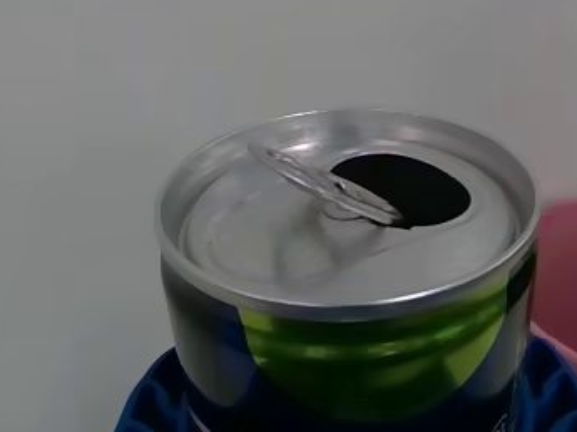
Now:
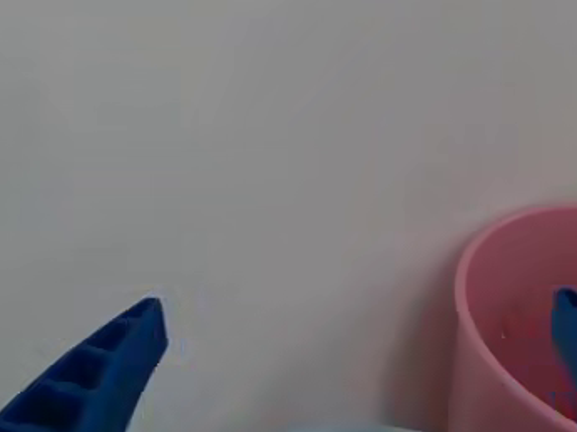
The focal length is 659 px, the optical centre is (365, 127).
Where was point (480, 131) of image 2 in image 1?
[503, 131]
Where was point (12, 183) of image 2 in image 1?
[134, 167]
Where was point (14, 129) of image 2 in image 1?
[138, 123]
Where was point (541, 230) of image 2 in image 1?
[554, 220]
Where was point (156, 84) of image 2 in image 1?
[247, 87]
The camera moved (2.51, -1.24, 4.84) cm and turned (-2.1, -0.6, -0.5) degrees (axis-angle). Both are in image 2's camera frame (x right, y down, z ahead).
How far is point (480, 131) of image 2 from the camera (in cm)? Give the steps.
Match in image 1: (503, 131)
Lens distortion: small
Without the rotation = (503, 131) rotated by (2.1, 0.6, 0.5) degrees = (510, 108)
Disparity in x = 510 - 480 = 30 px
Pixels from centre = 510 - 365 = 145 px
Depth = (focal length * move right - pixels from centre * move ahead) / disparity = (659 * 2.51 - 145 * 4.84) / 30 = (1654.09 - 701.8) / 30 = 952.29 / 30 = 31.7 cm
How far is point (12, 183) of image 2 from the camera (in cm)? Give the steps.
Match in image 1: (134, 167)
Lens distortion: small
Without the rotation = (134, 167) rotated by (2.1, 0.6, 0.5) degrees = (142, 141)
Disparity in x = 142 - 12 = 130 px
Pixels from centre = 142 - 365 = -223 px
Depth = (focal length * move right - pixels from centre * move ahead) / disparity = (659 * 2.51 - (-223) * 4.84) / 130 = (1654.09 - (-1079.32)) / 130 = 2733.41 / 130 = 21.0 cm
